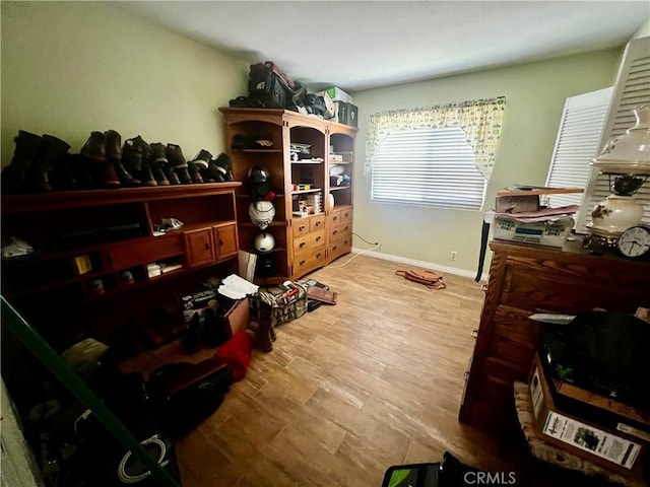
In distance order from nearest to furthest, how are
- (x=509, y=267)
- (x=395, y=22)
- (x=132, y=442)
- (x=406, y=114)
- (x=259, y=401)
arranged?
(x=132, y=442) → (x=509, y=267) → (x=259, y=401) → (x=395, y=22) → (x=406, y=114)

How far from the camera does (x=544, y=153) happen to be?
2406mm

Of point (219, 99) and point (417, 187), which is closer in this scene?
point (219, 99)

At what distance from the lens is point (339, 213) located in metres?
3.36

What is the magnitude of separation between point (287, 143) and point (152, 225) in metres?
1.36

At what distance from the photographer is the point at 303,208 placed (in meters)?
2.87

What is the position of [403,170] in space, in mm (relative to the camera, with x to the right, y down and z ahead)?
(1033, -953, 3191)

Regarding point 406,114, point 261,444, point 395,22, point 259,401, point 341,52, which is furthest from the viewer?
point 406,114

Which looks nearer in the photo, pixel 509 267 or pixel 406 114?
pixel 509 267

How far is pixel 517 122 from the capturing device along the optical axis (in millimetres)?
2465

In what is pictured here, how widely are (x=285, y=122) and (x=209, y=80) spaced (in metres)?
0.73

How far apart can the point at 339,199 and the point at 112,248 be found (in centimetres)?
275

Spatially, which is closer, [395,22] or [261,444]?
[261,444]

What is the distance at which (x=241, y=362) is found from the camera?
159cm

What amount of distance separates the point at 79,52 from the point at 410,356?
296 centimetres

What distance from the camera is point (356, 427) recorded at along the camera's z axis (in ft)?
4.20

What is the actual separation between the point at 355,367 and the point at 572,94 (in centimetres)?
305

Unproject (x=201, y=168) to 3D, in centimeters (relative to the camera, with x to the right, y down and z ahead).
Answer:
(-99, -60, 195)

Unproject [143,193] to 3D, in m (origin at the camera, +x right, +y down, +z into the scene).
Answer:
(-1.20, -0.33, 1.60)

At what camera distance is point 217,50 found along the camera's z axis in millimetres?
2152

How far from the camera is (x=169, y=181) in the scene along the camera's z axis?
5.65ft

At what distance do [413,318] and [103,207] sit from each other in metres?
2.59

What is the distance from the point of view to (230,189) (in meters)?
2.14
